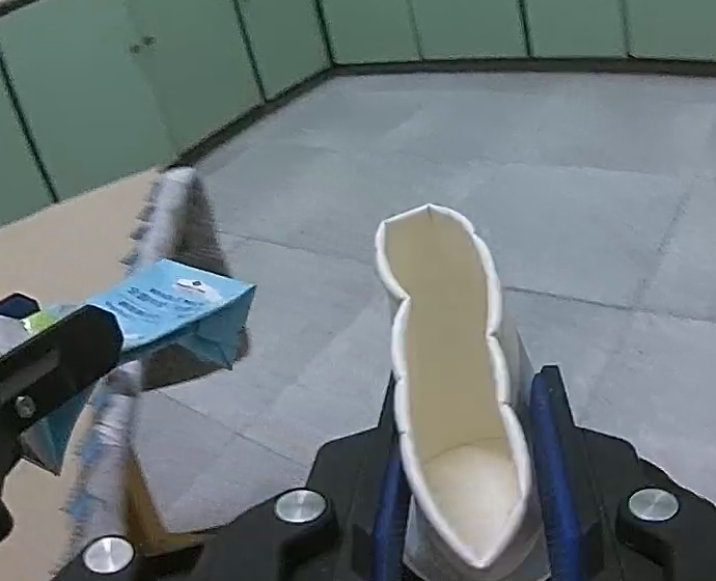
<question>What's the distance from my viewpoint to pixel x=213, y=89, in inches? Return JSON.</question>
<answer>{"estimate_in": 87.5}</answer>
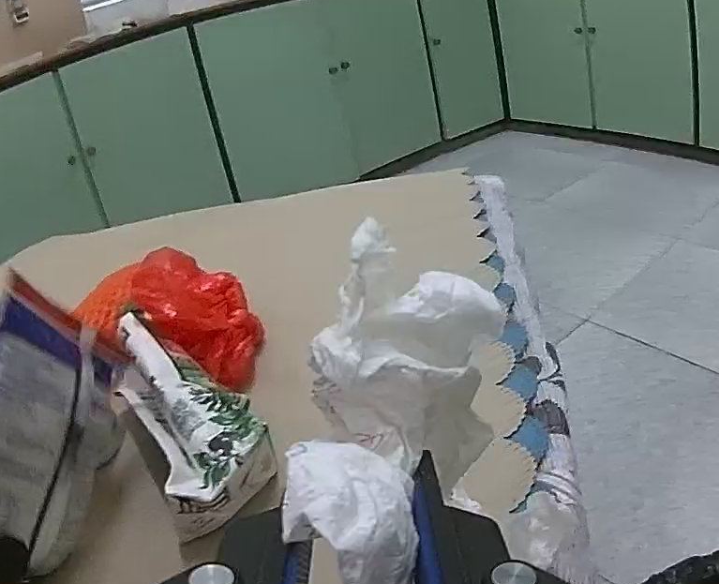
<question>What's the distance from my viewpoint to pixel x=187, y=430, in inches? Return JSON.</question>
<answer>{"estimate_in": 8.3}</answer>
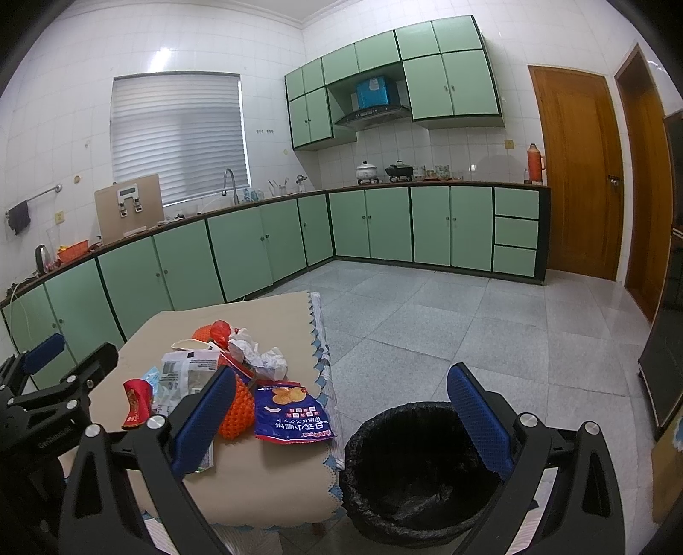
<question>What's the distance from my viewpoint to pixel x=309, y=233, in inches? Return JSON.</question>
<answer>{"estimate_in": 101.7}</answer>
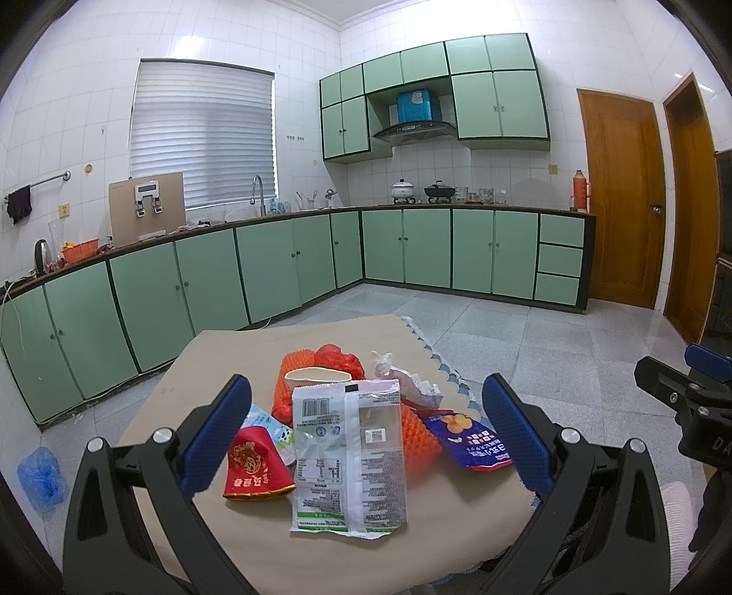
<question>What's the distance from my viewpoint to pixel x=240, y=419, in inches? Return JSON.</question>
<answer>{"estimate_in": 3.8}</answer>
